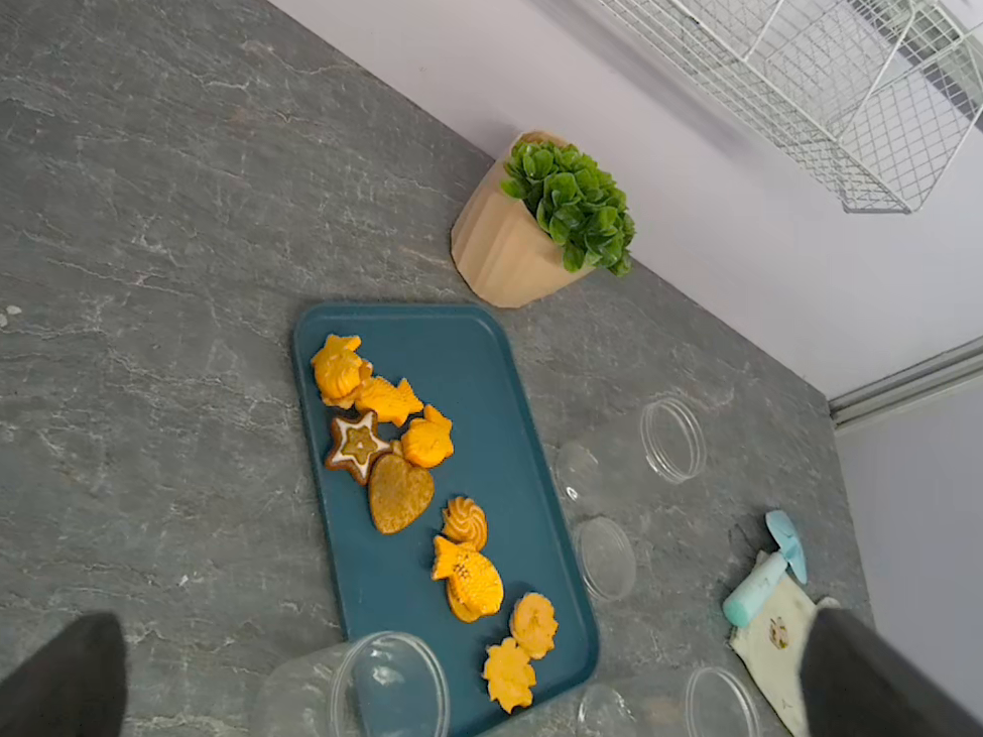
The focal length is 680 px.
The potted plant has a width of 6.4 inches.
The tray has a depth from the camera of 23.9 inches.
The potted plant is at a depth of 22.0 inches.
